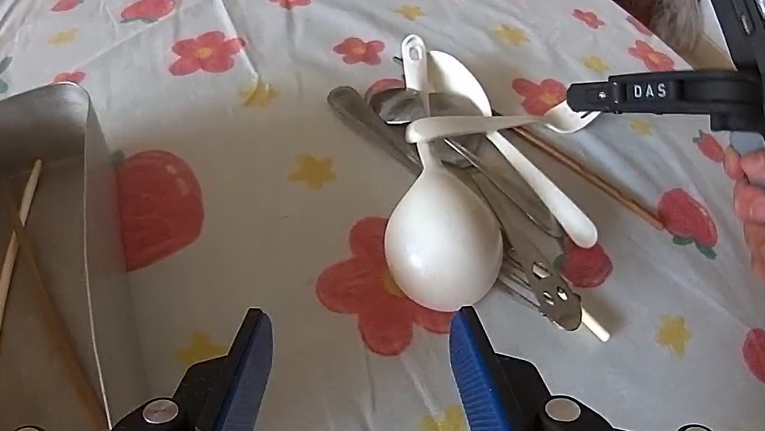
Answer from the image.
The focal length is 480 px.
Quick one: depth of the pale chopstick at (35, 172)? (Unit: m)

about 0.22m

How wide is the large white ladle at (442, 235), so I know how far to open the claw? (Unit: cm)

about 6cm

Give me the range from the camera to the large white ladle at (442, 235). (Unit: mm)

about 199mm

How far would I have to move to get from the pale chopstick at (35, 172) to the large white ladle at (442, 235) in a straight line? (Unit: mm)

about 224mm

